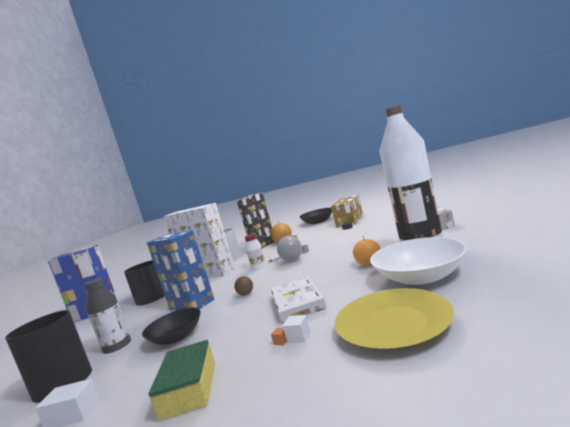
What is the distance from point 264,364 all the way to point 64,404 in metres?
0.272

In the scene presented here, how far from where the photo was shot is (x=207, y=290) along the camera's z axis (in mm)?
769

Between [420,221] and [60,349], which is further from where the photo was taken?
[420,221]

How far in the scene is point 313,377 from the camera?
1.370 feet

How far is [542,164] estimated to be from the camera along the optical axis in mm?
1279

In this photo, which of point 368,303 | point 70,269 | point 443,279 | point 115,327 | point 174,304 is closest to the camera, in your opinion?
point 368,303

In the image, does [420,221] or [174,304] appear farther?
[174,304]

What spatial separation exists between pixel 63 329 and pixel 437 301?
1.930 ft

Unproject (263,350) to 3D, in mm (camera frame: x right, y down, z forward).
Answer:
(-32, 207, 510)

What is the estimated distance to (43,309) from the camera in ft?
3.722

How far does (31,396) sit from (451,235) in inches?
33.84

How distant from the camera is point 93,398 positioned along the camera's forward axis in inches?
19.15

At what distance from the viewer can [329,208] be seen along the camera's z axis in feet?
4.437

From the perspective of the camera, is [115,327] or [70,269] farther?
[70,269]

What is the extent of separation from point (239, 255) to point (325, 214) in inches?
14.52

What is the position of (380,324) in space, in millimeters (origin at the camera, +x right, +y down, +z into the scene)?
(138, 160, 486)

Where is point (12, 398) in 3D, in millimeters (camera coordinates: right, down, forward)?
(-463, 314, 574)

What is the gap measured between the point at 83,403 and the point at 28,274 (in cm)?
216.0

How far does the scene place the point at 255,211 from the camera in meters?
1.139

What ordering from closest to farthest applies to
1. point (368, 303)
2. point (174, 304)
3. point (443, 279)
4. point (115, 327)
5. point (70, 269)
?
point (368, 303), point (443, 279), point (115, 327), point (174, 304), point (70, 269)

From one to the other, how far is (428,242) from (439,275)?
0.134 metres

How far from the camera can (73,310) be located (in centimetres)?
89.4

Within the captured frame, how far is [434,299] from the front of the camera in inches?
19.42
